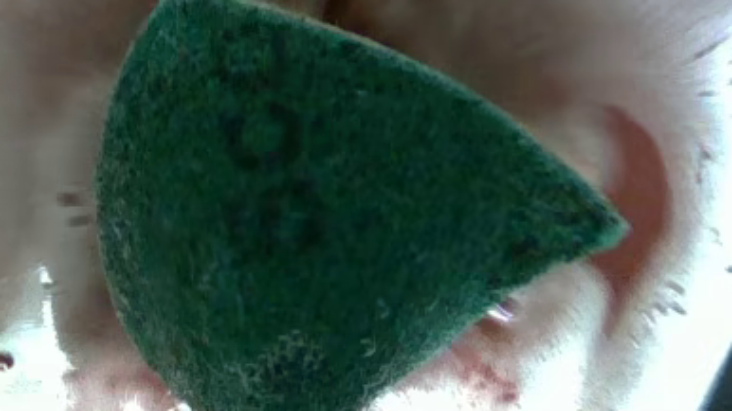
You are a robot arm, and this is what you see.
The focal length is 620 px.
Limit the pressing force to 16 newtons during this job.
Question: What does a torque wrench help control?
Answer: How tightly a bolt is turned

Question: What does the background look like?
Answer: It is a blurry, pinkish-tan surface with bright, shiny patches.

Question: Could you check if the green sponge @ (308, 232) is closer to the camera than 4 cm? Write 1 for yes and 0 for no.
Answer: 0

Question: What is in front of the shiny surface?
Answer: A rough green pad, like a sponge

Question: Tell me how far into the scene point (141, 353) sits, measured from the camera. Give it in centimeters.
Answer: 8.1

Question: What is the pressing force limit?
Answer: The pressing force limit is 16 newtons.

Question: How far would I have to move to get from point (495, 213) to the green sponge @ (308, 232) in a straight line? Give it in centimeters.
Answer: 2.3

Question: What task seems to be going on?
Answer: It looks like a surface may be being wiped or scrubbed, though the photo doesn't make this certain.

